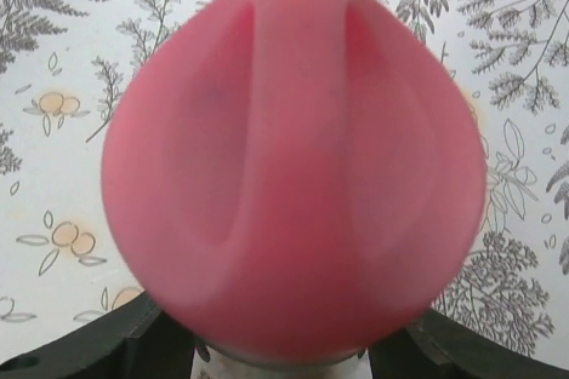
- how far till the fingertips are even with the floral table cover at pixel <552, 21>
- Roughly 15.7 cm.
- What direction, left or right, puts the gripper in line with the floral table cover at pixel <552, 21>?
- Right for the floral table cover at pixel <552, 21>.
